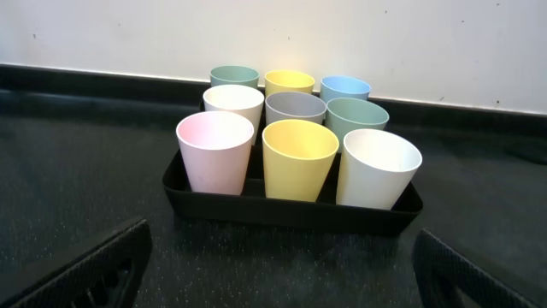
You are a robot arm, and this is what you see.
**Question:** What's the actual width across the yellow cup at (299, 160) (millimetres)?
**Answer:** 68

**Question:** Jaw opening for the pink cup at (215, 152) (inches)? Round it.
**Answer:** 3

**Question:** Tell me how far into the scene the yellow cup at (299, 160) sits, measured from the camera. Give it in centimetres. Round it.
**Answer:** 25

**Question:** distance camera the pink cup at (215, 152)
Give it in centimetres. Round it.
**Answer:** 25

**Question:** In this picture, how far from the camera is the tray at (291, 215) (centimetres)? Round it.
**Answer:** 28

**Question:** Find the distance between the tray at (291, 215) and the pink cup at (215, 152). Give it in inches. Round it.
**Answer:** 4

